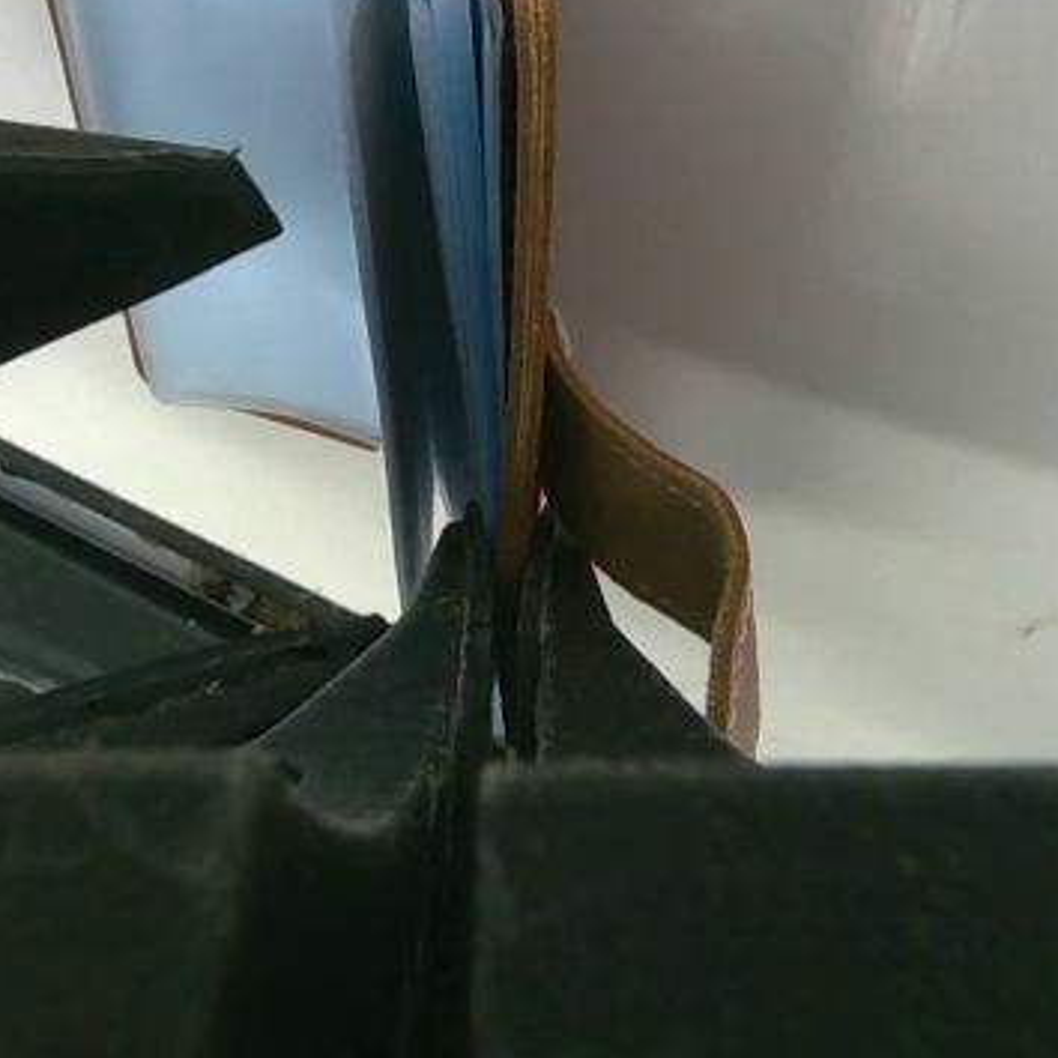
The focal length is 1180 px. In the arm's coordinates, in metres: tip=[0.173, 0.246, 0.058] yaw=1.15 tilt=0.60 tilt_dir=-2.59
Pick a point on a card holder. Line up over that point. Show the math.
Card holder: pixel (644, 512)
Where the gripper would land: (672, 392)
Gap right in the image ≈ 0.022 m, after correcting for the viewing angle (in raw pixels, the point is left of the landing spot)
Gap up in the image ≈ 0.023 m, after correcting for the viewing angle (in raw pixels, the point is below the landing spot)
Image right, in the arm's axes = (cos(yaw), sin(yaw)) = (cos(1.15), sin(1.15)) = (0.408, 0.913)
Image up, in the arm's axes = (-sin(yaw), cos(yaw)) = (-0.913, 0.408)
Move = gap right × image right + gap up × image up = 0.022 × (0.408, 0.913) + 0.023 × (-0.913, 0.408) = (-0.012, 0.029) m
Goal = tip + move = (0.173, 0.246) + (-0.012, 0.029) = (0.161, 0.275) m
Distance to move = √((-0.012)² + 0.029²) = 0.031 m
Lined up before the move (within 0.02 m)? 0.031 ≥ 0.02, so no
